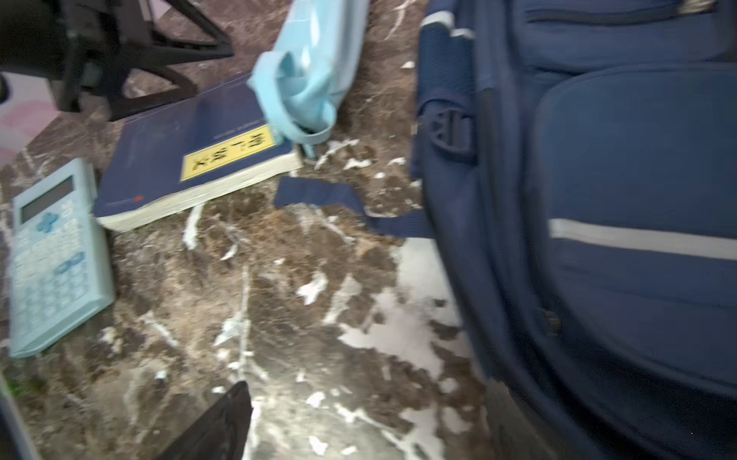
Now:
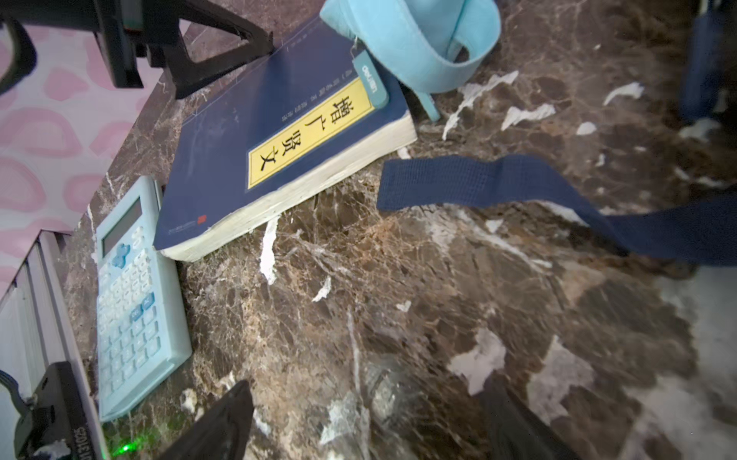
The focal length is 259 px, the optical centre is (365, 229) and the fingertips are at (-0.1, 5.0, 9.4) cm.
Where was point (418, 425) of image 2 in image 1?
[277, 324]
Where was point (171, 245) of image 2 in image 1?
[108, 214]
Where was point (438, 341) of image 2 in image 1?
[295, 279]
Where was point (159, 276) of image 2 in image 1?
[91, 239]
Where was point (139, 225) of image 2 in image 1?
[71, 198]
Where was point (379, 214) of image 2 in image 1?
[273, 208]
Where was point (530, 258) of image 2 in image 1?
[345, 236]
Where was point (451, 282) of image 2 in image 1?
[307, 248]
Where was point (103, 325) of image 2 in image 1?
[21, 279]
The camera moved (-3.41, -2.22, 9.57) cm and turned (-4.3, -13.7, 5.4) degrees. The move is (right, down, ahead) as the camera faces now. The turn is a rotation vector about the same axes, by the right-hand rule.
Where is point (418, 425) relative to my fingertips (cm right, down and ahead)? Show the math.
Match in image 1: (277, 324)
Lens distortion: small
Without the rotation = (277, 324) rotated by (4.3, 13.7, -5.4) degrees = (351, 303)
Shift in y = 303 - 425 = -122 px
Pixels from centre = 303 - 229 = 74 px
Depth = (focal length · move down - pixels from centre · move ahead) / shift = (259 · (-2.22) - 74 · 9.57) / (-122) = (-574.98 - 708.18) / (-122) = -1283.16 / (-122) = 10.5 cm
Right of the camera ≈ 2.1 cm
Down from the camera ≈ 7.4 cm
Offset = (right, down, depth) - fingertips = (2.1, 7.4, 10.5) - (-0.1, 5.0, 9.4) = (2.2, 2.4, 1.1) cm
Would the fingertips close on that exact spot? no
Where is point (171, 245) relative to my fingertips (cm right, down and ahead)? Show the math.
Match in image 1: (108, 214)
Lens distortion: small
Without the rotation = (108, 214) rotated by (4.3, 13.7, -5.4) degrees = (207, 216)
Shift in x = 207 - 171 = 36 px
Pixels from centre = 207 - 365 = -158 px
Depth = (focal length · move right - pixels from centre · move ahead) / shift = (259 · (-3.41) - (-158) · 9.57) / 36 = (-883.19 - (-1512.06)) / 36 = 628.87 / 36 = 17.5 cm
Right of the camera ≈ -13.2 cm
Down from the camera ≈ 0.9 cm
Offset = (right, down, depth) - fingertips = (-13.2, 0.9, 17.5) - (-0.1, 5.0, 9.4) = (-13.1, -4.1, 8.1) cm
Would the fingertips close on that exact spot? no
